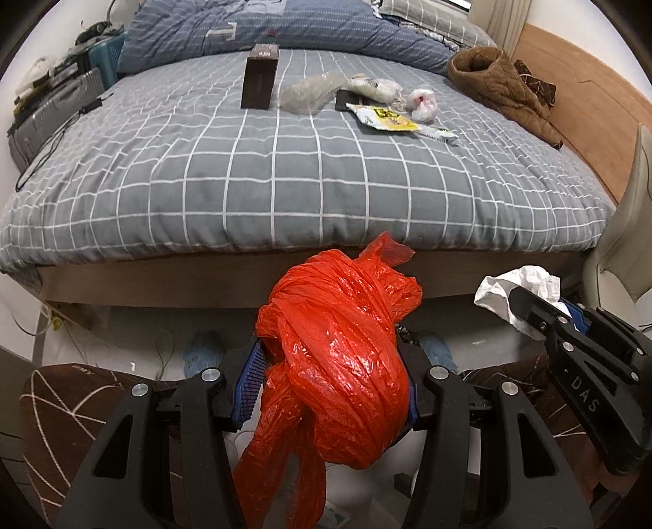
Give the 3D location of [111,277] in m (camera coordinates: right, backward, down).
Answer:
(-0.359, -0.311, 0.017)

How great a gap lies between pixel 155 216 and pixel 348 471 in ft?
2.26

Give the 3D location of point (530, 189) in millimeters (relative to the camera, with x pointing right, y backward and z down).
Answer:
(360, -309, -136)

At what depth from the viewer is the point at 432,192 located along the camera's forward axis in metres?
0.26

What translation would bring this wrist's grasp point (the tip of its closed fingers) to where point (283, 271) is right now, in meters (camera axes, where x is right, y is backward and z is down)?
(-0.055, -0.210, -0.029)

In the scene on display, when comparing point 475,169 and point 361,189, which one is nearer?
point 361,189

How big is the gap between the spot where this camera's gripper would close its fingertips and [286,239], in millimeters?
144

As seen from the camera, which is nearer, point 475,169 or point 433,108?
point 475,169

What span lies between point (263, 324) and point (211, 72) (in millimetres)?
750

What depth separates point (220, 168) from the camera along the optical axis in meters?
0.23

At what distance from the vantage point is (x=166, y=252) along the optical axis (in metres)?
0.26

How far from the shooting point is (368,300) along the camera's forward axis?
0.315 feet

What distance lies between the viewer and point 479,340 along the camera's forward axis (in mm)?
702

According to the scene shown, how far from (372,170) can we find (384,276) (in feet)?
0.59

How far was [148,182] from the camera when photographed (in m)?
0.22

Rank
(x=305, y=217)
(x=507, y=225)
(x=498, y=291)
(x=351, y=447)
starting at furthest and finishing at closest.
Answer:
(x=507, y=225) → (x=305, y=217) → (x=498, y=291) → (x=351, y=447)

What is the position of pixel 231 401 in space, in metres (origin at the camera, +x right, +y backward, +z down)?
(-0.028, -0.065, 0.041)

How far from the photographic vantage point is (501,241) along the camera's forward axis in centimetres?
29.6

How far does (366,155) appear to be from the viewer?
0.26m

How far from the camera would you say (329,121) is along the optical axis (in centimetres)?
31.5

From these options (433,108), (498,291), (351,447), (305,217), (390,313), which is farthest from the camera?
(433,108)

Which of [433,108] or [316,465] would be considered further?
[433,108]

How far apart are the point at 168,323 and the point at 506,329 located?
1.15 meters

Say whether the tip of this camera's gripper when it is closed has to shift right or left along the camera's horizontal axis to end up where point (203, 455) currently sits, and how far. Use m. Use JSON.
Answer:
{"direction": "left", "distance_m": 0.028}

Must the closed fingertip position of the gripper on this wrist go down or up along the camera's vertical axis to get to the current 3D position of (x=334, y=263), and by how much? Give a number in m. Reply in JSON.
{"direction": "up", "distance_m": 0.036}

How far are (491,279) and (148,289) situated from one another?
1.537 ft

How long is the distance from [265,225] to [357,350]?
19.3cm
